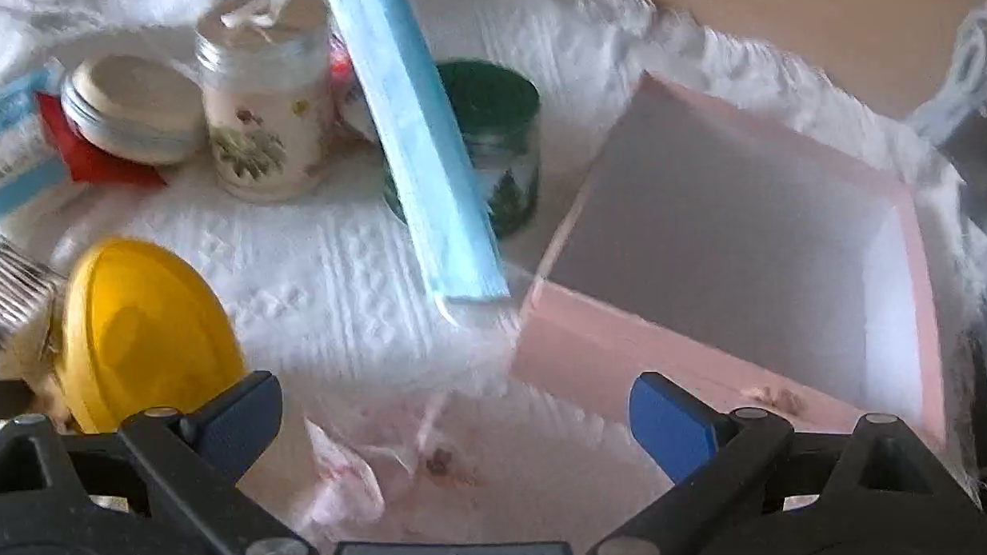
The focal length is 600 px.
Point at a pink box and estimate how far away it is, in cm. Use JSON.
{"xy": [726, 254], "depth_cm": 31.6}
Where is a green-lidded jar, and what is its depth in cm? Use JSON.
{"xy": [495, 106], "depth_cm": 26.7}
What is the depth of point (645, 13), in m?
0.39
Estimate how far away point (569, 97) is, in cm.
39.6
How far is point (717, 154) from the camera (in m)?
0.34
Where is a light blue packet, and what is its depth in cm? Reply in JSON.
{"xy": [455, 247], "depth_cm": 26.1}
